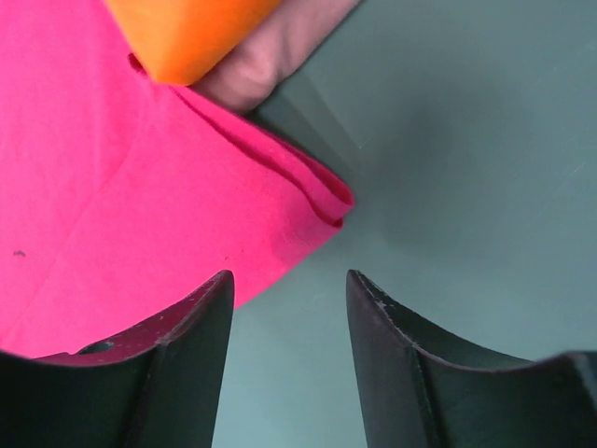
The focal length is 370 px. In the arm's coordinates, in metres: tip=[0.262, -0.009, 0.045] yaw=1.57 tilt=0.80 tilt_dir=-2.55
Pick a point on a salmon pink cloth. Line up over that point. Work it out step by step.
Salmon pink cloth: at (271, 48)
Spot straight below the gripper: (322, 256)
Offset right in the image ≈ -0.013 m
Offset up in the image ≈ 0.089 m
Image right, in the arm's axes = (cos(yaw), sin(yaw)) = (cos(1.57), sin(1.57)) = (0.001, 1.000)
Image up, in the arm's axes = (-sin(yaw), cos(yaw)) = (-1.000, 0.001)
Move = offset right × image right + offset up × image up = -0.013 × (0.001, 1.000) + 0.089 × (-1.000, 0.001) = (-0.089, -0.013) m
Goal = tip + move = (0.262, -0.009) + (-0.089, -0.013) = (0.173, -0.022) m
Distance to move = √((-0.089)² + (-0.013)²) = 0.090 m
Lined up to begin with (within 0.02 m)? 0.090 ≥ 0.02, so no
